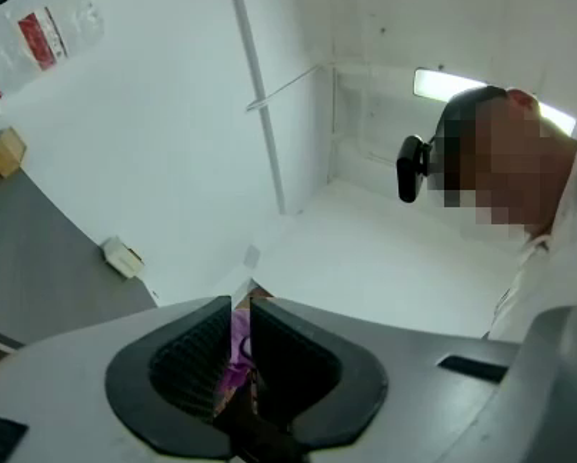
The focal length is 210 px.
Quick one: depth of point (46,236), in mm? No need to be exact.

About 427mm.

Please verify whether the lens is less than 700mm from point (153,237). Yes or no?

No.

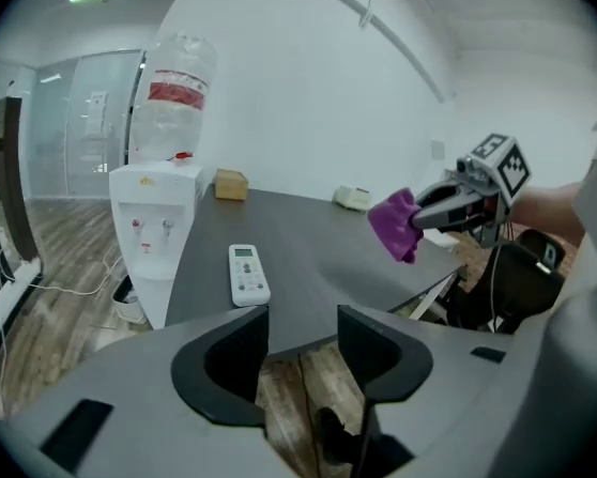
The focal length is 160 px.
Quick one: depth of point (208,103), in mm? No need to be exact.

About 512mm.

Please verify whether the lens is less than 300mm from point (429,222). Yes or no?

Yes.

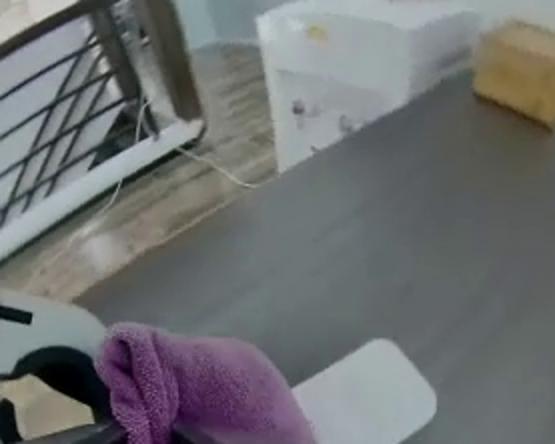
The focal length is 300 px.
Quick one: depth of point (369,67), in mm? No need to be exact.

About 438mm.

Please verify whether the lens is less than 190mm from point (153,353). Yes or no?

Yes.

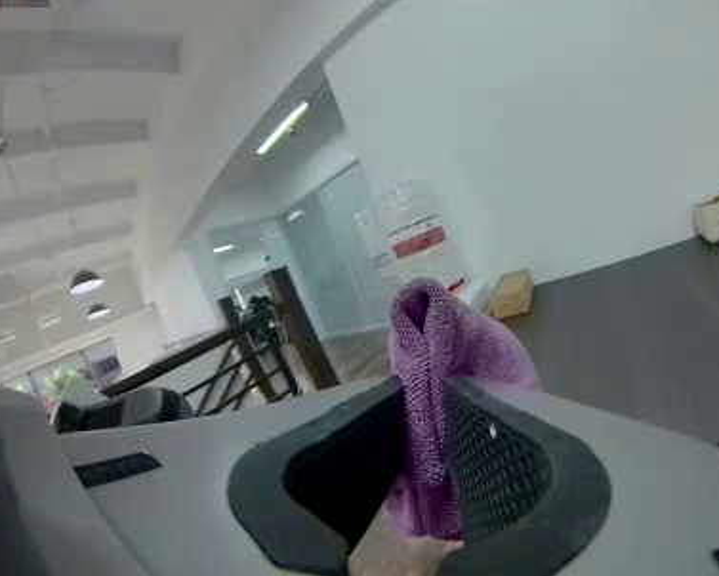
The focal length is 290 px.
Quick one: depth of point (168,149), in mm? No need to be exact.

About 2762mm.

Please verify whether the lens is less than 1000mm from point (557,306). Yes or no?

Yes.

